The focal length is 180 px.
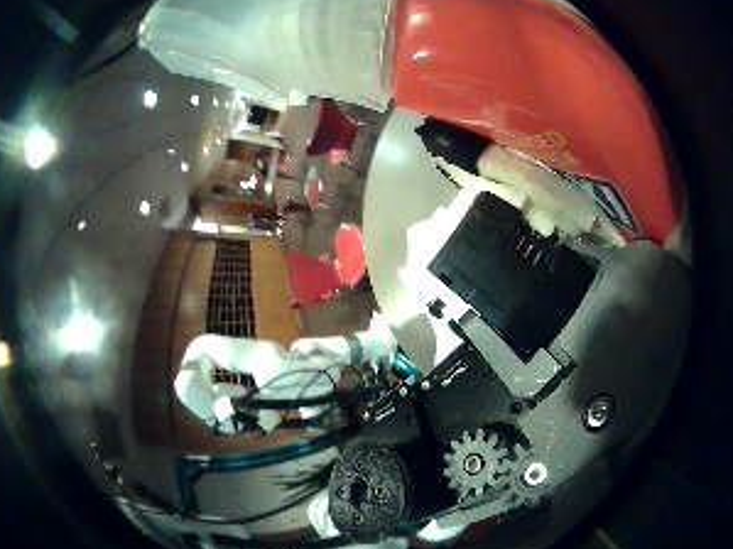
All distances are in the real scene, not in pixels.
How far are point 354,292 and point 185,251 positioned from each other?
3975mm

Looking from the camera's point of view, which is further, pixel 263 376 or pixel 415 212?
pixel 415 212

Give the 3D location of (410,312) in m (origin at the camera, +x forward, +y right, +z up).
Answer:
(0.474, 0.115, -0.099)

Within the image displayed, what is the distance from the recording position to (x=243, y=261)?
359.2 cm

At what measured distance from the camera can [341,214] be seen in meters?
2.094

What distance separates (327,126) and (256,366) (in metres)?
1.460

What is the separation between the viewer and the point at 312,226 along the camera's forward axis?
9.207 ft

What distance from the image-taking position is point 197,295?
8.450ft

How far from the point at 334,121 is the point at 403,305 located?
54.70 inches

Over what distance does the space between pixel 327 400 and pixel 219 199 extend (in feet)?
20.758

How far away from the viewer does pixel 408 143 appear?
46.5 centimetres

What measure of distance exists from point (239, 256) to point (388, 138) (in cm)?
424.8

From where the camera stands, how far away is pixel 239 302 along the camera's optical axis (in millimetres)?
2978

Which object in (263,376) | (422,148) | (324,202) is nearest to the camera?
(263,376)

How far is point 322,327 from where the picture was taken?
259.7cm

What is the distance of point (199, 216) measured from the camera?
3.760m

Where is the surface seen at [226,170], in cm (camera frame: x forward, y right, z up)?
(427.3, -428.8, 319.6)

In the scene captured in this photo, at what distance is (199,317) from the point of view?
239.0cm

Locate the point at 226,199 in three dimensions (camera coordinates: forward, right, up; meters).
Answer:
(4.427, -4.187, 2.225)

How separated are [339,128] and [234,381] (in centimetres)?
335.7

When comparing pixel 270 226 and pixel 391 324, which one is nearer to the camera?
pixel 391 324

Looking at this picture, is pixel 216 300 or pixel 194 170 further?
pixel 194 170

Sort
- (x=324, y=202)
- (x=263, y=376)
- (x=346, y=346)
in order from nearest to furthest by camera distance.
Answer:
(x=263, y=376) → (x=346, y=346) → (x=324, y=202)
